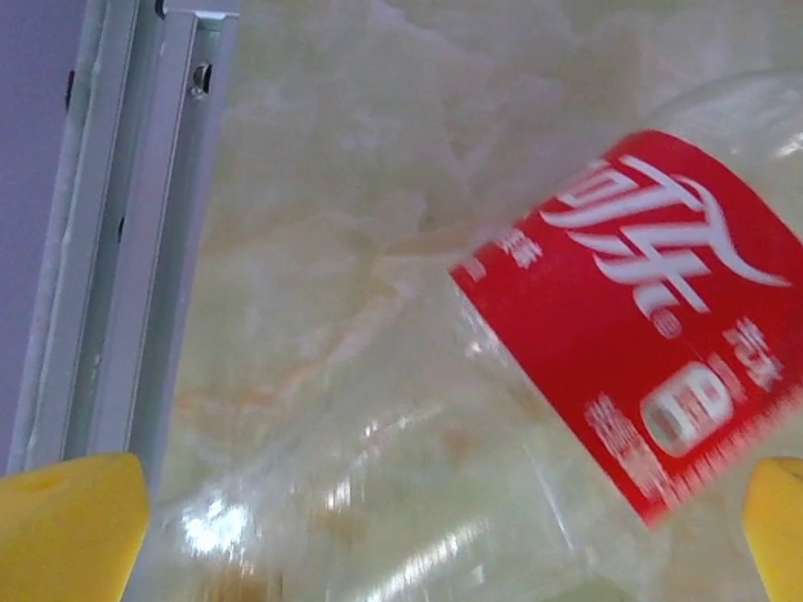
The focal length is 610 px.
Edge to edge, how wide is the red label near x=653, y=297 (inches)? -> Just about 1.8 inches.
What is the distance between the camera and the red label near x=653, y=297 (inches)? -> Close to 3.7 inches.
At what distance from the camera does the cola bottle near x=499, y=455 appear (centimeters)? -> About 15.1 centimeters from the camera.
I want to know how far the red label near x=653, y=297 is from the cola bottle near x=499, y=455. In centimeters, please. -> I get 7.3 centimeters.
